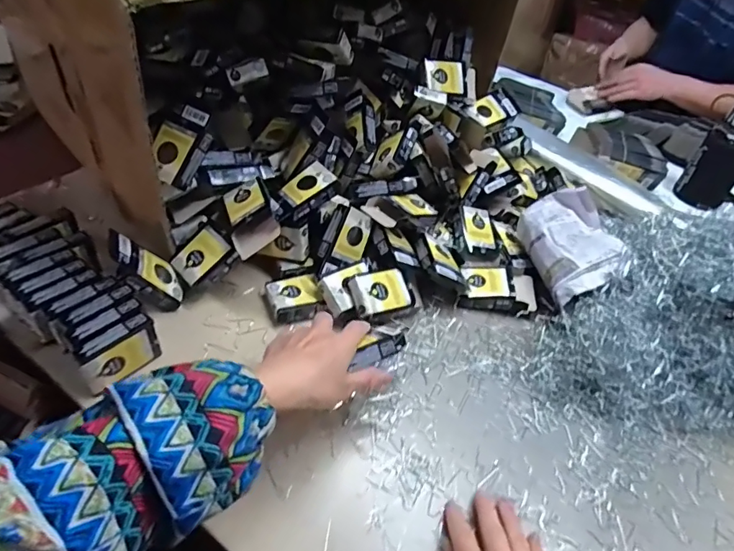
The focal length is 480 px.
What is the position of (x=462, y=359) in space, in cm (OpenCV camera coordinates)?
(11.1, 9.7, 55.4)

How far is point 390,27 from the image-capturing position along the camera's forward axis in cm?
70.7

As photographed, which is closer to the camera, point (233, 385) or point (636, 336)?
point (233, 385)

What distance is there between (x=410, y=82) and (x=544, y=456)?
0.55 meters

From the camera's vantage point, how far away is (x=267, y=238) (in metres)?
0.53

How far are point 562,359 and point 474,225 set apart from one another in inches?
8.66

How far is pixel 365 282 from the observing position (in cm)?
54.7

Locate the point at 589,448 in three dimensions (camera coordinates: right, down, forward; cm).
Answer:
(22.9, 17.8, 49.2)

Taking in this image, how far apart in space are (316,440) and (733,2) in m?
1.32

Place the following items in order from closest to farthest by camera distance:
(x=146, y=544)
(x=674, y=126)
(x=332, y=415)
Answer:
(x=146, y=544)
(x=332, y=415)
(x=674, y=126)

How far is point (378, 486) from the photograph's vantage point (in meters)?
0.44

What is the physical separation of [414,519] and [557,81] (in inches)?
85.46

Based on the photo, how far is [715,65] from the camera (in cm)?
112.0

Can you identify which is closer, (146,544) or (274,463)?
(146,544)

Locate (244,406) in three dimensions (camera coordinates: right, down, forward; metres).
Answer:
(-0.082, 0.088, 0.321)

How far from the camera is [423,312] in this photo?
0.59 meters

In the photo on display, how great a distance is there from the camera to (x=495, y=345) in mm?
574

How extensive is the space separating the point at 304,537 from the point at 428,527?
0.11 metres

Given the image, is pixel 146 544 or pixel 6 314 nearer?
pixel 146 544

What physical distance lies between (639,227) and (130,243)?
2.012ft

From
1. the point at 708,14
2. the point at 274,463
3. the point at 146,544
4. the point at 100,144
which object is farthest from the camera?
the point at 708,14

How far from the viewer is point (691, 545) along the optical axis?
0.43 metres

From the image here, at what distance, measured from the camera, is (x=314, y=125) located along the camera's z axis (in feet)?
1.94
